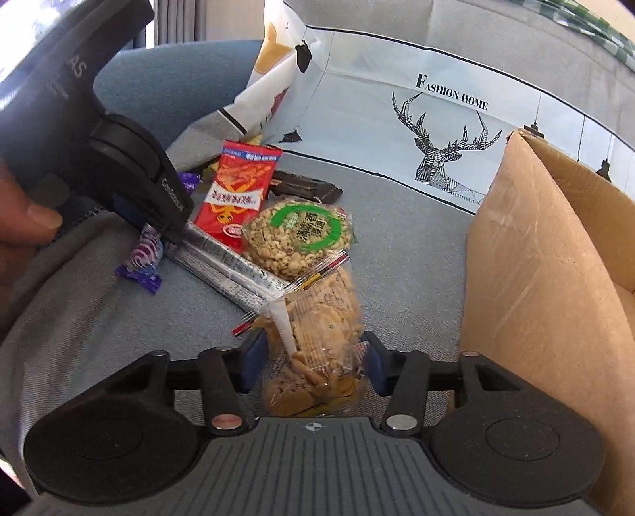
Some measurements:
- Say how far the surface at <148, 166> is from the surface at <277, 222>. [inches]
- approx 5.2in
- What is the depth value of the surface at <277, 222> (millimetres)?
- Around 233mm.
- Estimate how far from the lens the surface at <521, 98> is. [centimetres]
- It's 34.5cm away.
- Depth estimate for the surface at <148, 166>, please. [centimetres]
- 10.6cm or so.
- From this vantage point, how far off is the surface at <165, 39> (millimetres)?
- It's about 563mm away.
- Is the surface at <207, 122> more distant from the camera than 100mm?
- yes
